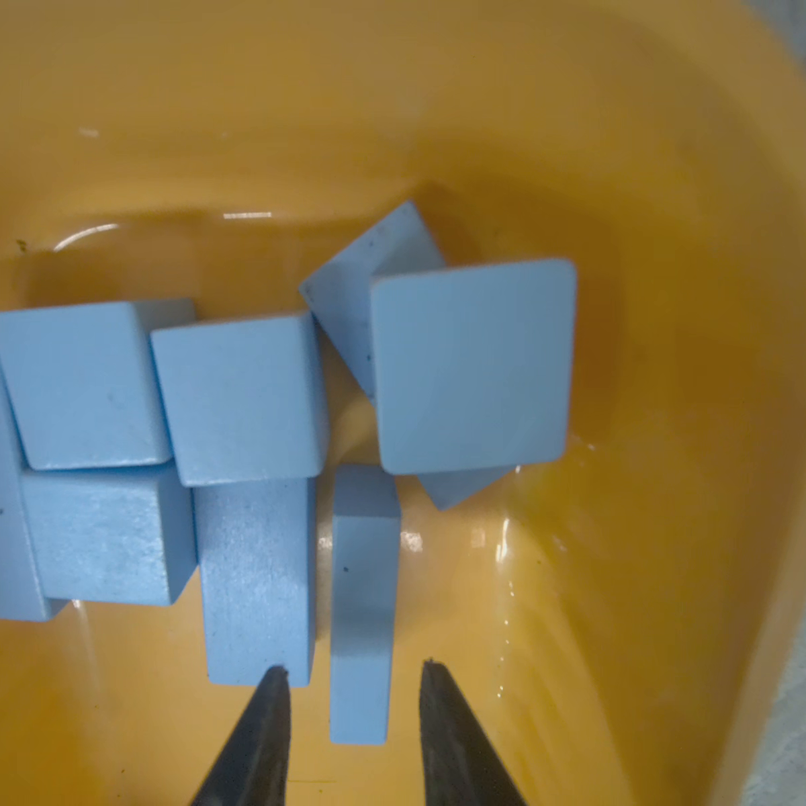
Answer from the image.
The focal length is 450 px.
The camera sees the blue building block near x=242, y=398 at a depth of 8.9 centimeters.
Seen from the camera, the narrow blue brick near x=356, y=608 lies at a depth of 10.4 centimeters.
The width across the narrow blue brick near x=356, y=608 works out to 1.5 centimeters.
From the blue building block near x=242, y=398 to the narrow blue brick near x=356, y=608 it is 5.2 centimeters.
